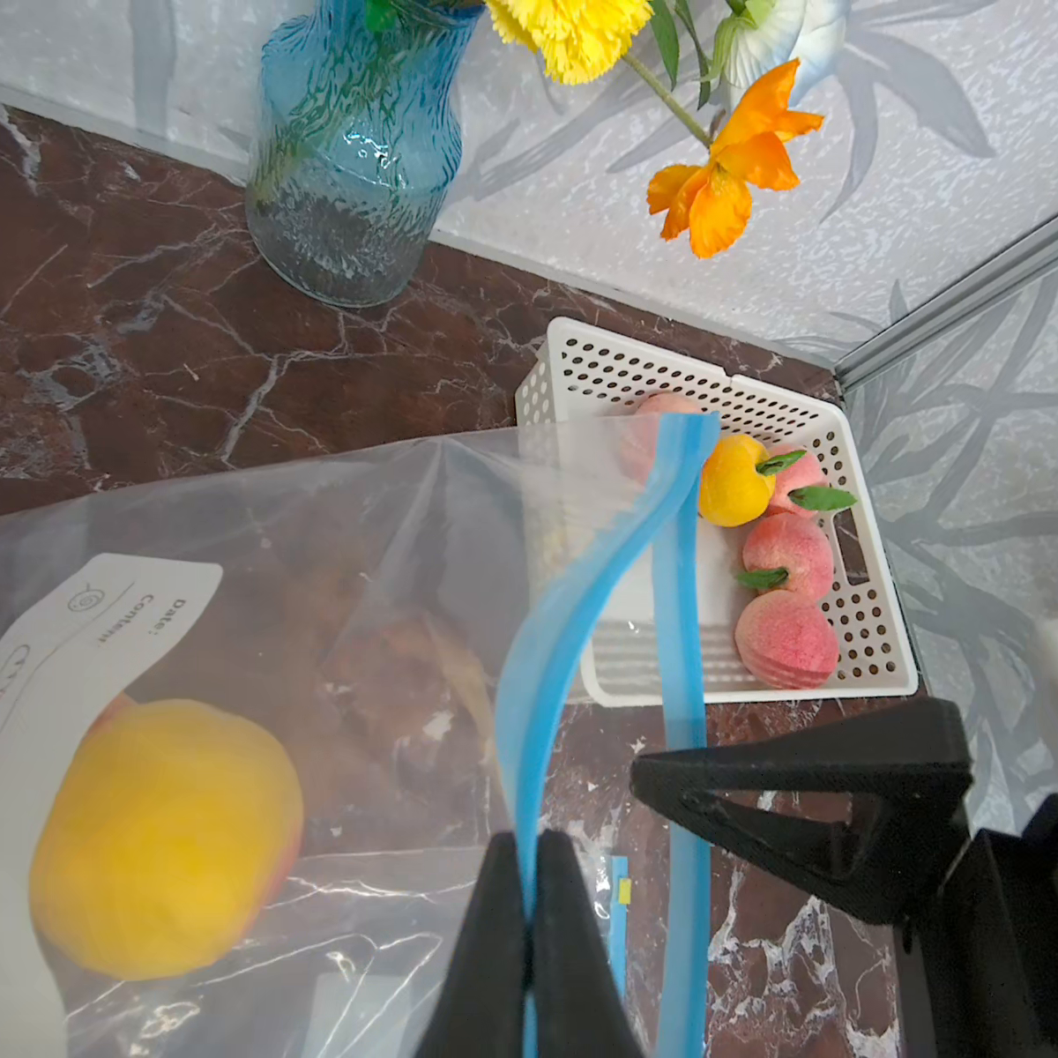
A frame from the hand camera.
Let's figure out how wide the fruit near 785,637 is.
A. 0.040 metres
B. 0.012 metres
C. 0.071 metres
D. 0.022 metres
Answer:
C
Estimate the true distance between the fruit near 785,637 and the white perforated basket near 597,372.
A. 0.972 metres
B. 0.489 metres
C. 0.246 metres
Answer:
C
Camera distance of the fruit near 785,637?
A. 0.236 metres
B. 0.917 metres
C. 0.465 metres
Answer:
C
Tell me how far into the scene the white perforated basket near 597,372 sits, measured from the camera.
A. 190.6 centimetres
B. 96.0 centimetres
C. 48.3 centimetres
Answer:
C
